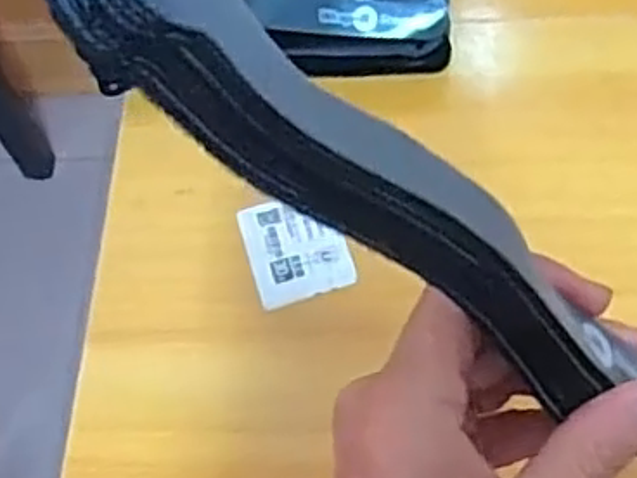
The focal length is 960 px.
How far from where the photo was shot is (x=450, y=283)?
21.3 centimetres

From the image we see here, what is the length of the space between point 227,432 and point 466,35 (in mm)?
261

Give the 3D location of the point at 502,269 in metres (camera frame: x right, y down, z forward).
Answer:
(0.040, 0.007, 0.208)

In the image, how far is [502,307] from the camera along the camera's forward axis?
0.22m

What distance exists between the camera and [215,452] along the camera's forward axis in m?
0.44

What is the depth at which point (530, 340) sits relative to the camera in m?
0.23

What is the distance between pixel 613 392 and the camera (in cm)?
23.9

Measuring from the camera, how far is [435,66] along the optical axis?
20.76 inches

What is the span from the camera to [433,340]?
232mm

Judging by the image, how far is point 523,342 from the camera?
22.6 cm

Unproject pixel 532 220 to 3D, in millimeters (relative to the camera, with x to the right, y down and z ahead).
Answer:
(111, -10, 493)

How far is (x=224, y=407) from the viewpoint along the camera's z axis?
453 millimetres

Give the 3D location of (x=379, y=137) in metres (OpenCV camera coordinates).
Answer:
(0.013, -0.021, 0.200)
